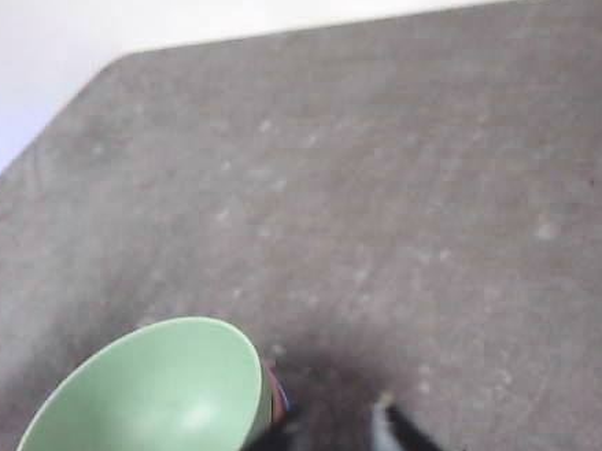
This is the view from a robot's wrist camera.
the green bowl at (155, 414) distance from fingertips: 30.6 centimetres
